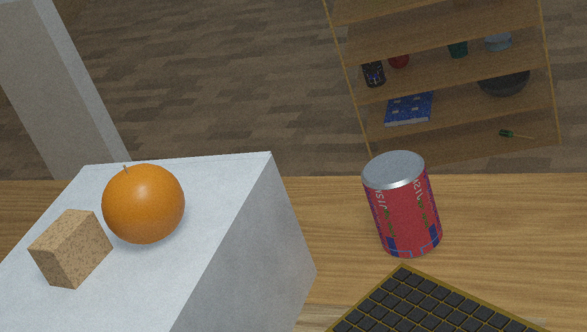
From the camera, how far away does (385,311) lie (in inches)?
33.16

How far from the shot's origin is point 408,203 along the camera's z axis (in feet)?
2.888

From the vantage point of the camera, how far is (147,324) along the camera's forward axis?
0.690 metres

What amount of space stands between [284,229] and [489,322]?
0.242 m

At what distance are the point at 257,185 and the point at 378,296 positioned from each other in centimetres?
18.2

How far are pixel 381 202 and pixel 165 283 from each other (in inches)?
10.80

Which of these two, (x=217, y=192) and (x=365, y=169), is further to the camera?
(x=365, y=169)

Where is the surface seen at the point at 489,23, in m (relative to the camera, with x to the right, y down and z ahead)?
(0.593, -0.430, 2.389)

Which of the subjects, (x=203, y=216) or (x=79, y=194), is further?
(x=79, y=194)

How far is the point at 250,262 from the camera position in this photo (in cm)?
80.9

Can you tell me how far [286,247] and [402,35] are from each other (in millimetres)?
1736

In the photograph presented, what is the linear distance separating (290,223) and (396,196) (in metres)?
0.124

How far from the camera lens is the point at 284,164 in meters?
2.946

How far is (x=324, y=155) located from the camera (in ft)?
9.539

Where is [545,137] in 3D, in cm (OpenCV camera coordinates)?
(81.4, -9.1, 255.9)

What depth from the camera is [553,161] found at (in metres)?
2.467

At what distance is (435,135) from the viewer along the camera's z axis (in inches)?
108.89

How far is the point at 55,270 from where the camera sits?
0.761 meters

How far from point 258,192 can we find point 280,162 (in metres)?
2.131

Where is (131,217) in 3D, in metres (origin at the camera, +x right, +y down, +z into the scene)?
(-0.154, 0.049, 0.748)
